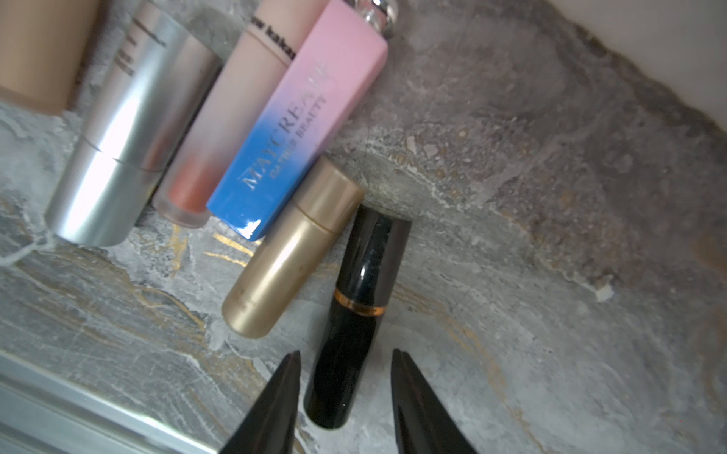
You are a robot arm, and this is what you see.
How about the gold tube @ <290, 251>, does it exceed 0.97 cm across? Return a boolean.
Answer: True
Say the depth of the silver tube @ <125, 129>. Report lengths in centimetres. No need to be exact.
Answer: 8
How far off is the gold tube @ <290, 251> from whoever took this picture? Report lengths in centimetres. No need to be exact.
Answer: 9
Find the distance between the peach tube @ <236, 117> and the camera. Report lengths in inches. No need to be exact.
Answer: 3
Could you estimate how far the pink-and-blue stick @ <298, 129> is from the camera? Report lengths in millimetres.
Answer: 77
